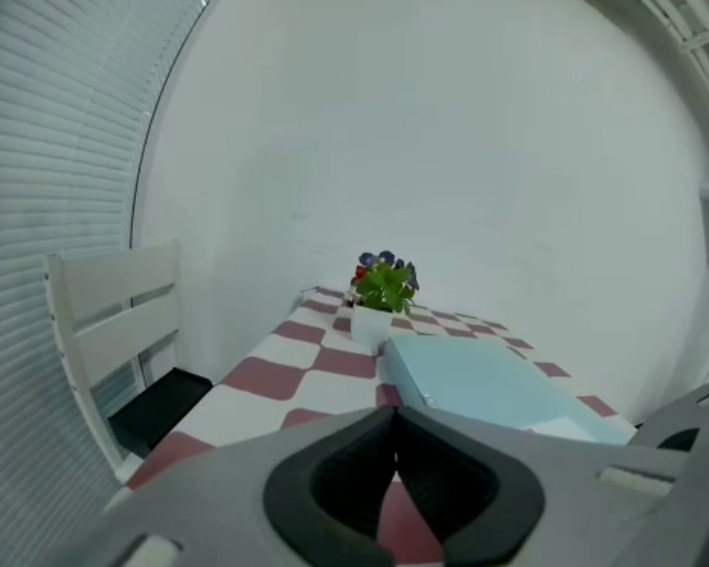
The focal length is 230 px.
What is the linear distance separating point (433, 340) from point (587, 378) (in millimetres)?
1137

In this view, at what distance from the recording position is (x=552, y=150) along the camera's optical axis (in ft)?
1.924

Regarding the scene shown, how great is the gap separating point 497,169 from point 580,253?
1.564ft

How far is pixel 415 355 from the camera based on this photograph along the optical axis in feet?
0.969

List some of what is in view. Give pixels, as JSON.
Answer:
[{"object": "case", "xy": [481, 381]}]

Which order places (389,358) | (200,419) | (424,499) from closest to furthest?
(424,499) < (200,419) < (389,358)

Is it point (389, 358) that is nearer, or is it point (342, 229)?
point (389, 358)

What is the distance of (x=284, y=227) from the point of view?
70.0 centimetres

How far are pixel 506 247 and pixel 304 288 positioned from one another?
0.677 metres

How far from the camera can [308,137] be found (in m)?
0.647

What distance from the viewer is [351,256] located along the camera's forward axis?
0.701 meters

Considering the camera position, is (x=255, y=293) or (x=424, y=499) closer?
(x=424, y=499)

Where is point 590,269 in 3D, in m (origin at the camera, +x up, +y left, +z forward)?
(0.078, -0.938, 0.644)

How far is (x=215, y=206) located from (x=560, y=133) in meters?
1.230

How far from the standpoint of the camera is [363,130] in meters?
0.634

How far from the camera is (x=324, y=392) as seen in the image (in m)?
0.244

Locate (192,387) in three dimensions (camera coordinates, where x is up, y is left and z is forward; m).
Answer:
(-0.263, 0.434, 0.525)

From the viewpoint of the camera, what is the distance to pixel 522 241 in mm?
653
